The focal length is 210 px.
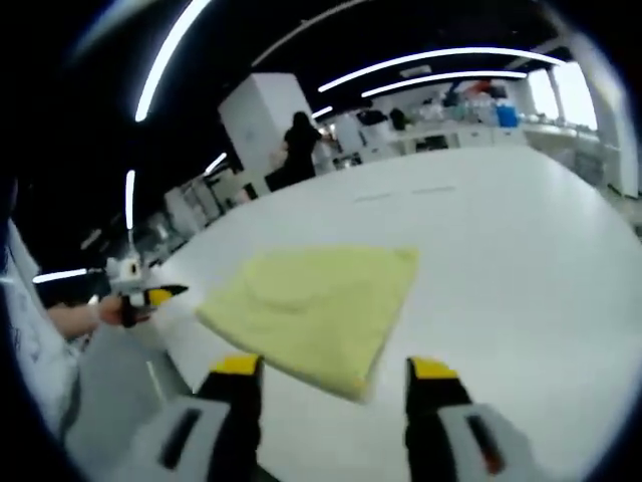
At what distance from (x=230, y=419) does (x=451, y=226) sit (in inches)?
14.05

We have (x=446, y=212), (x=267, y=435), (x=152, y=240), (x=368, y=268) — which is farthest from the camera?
(x=152, y=240)

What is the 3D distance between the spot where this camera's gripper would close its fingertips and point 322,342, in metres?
0.093

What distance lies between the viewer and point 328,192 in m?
0.805

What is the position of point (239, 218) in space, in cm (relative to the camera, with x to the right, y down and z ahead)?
(-55.8, -25.3, 118.4)

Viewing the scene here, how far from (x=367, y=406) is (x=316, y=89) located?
19.140ft

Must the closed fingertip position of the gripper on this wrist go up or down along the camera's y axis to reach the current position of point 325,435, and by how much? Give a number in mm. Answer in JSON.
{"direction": "down", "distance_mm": 85}

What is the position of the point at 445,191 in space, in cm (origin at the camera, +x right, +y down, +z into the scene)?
(26.8, -16.0, 41.9)

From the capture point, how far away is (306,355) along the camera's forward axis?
8.04 inches

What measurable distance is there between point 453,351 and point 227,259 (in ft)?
2.032

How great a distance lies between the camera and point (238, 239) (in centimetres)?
74.0

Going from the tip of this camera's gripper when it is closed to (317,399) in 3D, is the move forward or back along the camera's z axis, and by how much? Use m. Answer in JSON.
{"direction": "forward", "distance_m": 0.031}

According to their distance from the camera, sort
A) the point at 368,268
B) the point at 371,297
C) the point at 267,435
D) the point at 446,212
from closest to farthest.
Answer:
the point at 267,435 → the point at 371,297 → the point at 368,268 → the point at 446,212

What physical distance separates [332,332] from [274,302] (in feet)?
0.413

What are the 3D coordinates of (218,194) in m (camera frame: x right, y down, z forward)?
(-3.573, -2.084, 5.779)

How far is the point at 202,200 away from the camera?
17.778ft

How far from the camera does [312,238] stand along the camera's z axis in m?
0.459

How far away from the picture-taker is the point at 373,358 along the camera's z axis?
0.175 m

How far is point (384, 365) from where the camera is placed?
0.166 metres

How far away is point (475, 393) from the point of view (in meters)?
0.107

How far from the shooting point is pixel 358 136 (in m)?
2.195

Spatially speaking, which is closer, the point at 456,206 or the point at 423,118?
the point at 456,206

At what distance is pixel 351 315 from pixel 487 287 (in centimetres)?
15.7

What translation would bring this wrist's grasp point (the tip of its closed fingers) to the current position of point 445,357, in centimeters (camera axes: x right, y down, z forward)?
(8.7, 2.8, 1.8)

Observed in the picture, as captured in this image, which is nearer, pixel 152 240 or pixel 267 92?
pixel 267 92

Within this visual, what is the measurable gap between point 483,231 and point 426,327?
0.626 ft

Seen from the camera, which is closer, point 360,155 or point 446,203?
point 446,203
